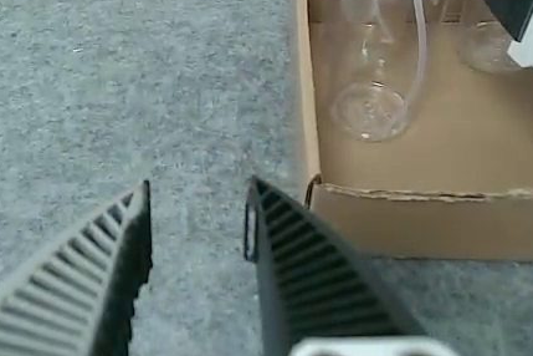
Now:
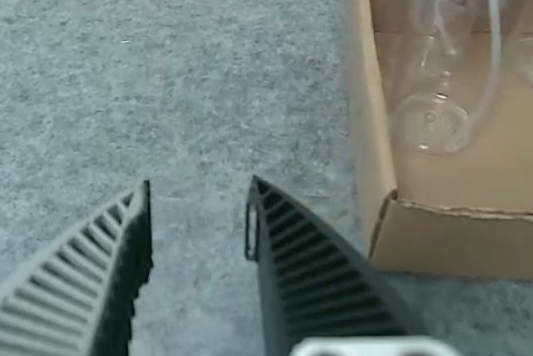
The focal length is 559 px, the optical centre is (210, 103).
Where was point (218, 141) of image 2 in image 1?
[171, 145]
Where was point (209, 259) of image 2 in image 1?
[164, 265]
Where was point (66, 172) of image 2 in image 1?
[19, 185]
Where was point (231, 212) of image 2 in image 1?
[186, 216]
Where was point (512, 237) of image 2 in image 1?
[452, 224]
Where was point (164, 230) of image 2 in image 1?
hidden
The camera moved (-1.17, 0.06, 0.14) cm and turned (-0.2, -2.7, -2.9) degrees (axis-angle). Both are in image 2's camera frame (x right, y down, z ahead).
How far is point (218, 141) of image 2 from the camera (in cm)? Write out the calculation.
In image 1: (171, 145)
Lens distortion: small
Without the rotation = (171, 145) rotated by (0.2, 2.7, 2.9) degrees = (195, 142)
Disparity in x = 195 − 218 = -23 px
Pixels from centre = 195 − 210 = -15 px
Depth = (focal length × move right − pixels from centre × move ahead) ÷ disparity = (559 × (-1.17) − (-15) × 0.14) ÷ (-23) = (-654.03 − (-2.1)) ÷ (-23) = -651.93 ÷ (-23) = 28.3 cm
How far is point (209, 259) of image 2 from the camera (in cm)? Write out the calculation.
In image 1: (164, 265)
Lens distortion: small
Without the rotation = (164, 265) rotated by (0.2, 2.7, 2.9) degrees = (182, 261)
Disparity in x = 182 − 209 = -27 px
Pixels from centre = 182 − 210 = -28 px
Depth = (focal length × move right − pixels from centre × move ahead) ÷ disparity = (559 × (-1.17) − (-28) × 0.14) ÷ (-27) = (-654.03 − (-3.92)) ÷ (-27) = -650.11 ÷ (-27) = 24.1 cm
